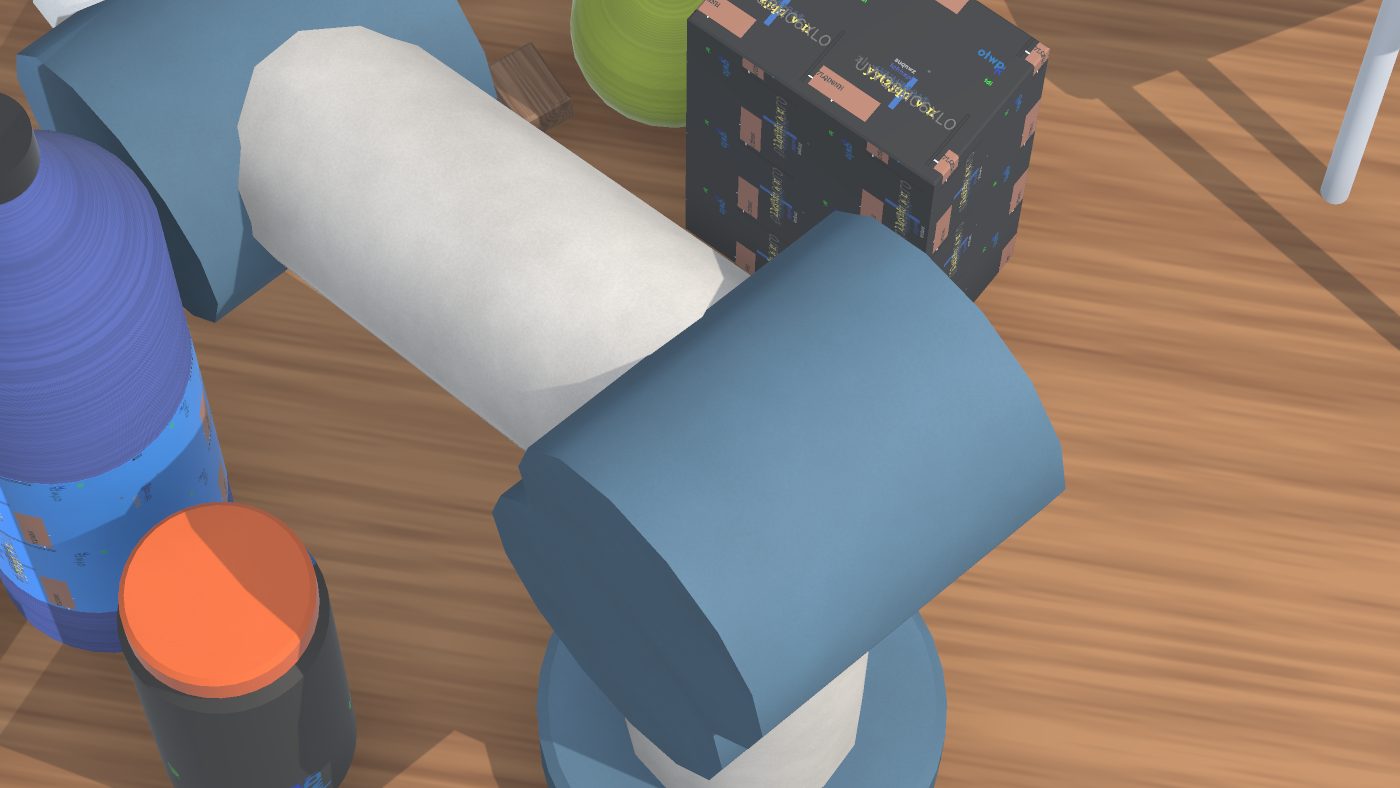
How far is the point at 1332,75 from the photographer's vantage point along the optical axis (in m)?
1.50

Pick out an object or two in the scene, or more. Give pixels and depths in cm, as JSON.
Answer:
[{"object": "box", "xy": [861, 126], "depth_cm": 131.4}, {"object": "jar", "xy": [236, 652], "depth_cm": 125.0}]

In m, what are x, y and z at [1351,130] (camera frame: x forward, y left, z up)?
(1.431, -0.237, 0.096)

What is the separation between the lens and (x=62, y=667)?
1403 millimetres

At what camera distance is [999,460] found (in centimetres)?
112.0

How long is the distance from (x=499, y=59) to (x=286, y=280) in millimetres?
117

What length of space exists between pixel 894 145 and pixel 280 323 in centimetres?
27.2

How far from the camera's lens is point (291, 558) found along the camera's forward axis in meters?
1.26

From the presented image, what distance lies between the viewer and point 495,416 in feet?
3.91

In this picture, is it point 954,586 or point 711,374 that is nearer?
point 711,374

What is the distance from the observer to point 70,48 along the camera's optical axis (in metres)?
1.26

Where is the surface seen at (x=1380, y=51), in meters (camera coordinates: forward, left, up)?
(1.376, -0.238, 0.120)

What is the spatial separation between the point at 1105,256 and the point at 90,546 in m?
0.40

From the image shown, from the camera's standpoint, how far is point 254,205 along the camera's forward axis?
1255 mm

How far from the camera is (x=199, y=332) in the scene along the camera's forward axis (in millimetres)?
1457

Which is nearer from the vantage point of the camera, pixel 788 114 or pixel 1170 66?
pixel 788 114

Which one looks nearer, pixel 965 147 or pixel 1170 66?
pixel 965 147

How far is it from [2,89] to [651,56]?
25.6cm
